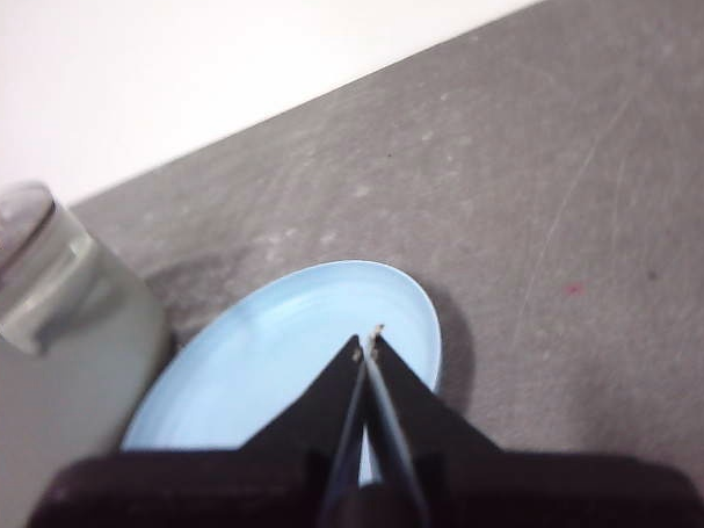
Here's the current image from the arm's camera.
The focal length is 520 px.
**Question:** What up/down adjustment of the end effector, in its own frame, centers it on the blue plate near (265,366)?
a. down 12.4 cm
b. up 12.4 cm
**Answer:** a. down 12.4 cm

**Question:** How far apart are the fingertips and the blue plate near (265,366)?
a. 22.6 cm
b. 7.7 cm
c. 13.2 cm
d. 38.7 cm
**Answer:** a. 22.6 cm

